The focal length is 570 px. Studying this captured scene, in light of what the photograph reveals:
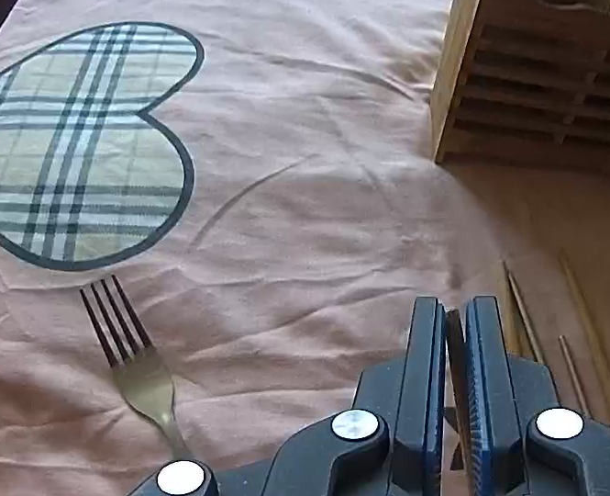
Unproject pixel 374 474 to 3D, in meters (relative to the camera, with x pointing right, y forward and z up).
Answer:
(0.009, 0.080, -0.034)

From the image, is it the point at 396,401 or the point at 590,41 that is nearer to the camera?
the point at 396,401

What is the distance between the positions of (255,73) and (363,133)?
92mm

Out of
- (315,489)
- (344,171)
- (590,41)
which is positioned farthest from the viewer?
(344,171)

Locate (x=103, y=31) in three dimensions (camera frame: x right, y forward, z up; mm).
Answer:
(-166, 406, 159)

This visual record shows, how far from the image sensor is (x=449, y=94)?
0.320m

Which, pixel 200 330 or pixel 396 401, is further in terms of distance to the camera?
pixel 200 330

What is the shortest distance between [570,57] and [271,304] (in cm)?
20.7

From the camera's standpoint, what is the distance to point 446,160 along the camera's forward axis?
1.151 ft

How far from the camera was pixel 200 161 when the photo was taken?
1.099 feet

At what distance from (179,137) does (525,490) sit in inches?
12.21

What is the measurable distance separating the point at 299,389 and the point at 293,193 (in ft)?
0.383

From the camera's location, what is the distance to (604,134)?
31.6 cm

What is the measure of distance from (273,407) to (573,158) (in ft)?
0.802

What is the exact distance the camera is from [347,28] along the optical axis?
42.3cm

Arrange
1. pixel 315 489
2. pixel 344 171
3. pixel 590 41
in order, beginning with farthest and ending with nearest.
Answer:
pixel 344 171 > pixel 590 41 > pixel 315 489

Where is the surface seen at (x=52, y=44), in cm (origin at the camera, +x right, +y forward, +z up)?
(-20.4, 39.3, 14.5)

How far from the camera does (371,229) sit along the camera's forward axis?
0.315 meters

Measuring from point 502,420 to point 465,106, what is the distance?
26.5cm

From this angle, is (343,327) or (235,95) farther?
(235,95)

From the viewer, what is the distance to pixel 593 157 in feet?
1.097

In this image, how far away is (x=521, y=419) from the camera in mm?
82

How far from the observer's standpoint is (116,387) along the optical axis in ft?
0.840
